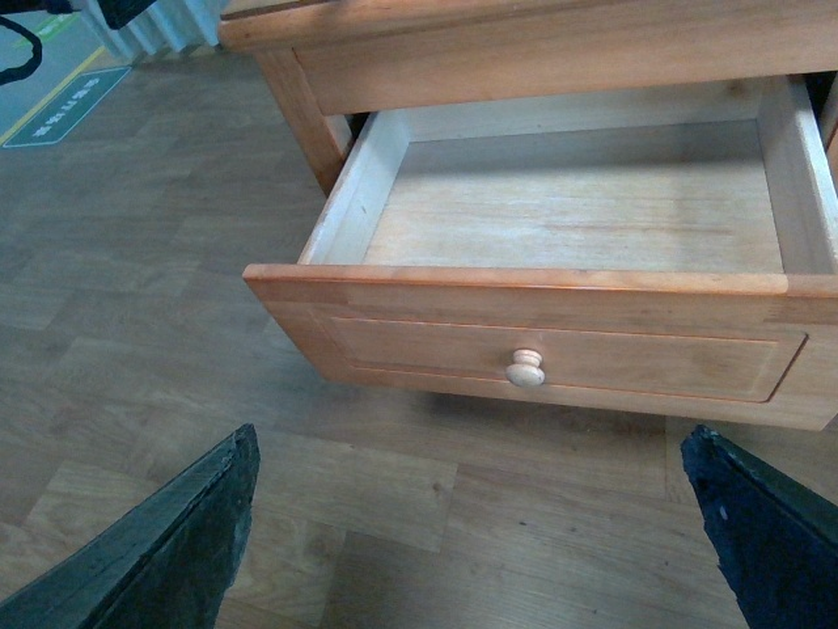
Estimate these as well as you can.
(1) If I'm looking through this camera, how far away is the drawer at (609, 249), in cm?
Solution: approx. 41.7cm
(2) Let me know the depth of the round pale knob. Answer in cm.
Solution: approx. 32.3cm
(3) How far do the fingertips need to slide left or right to match up with the round pale knob, in cm?
Solution: right 5.7cm
(4) Would the gripper have to move left or right to meet the drawer at (609, 249)?
Solution: right
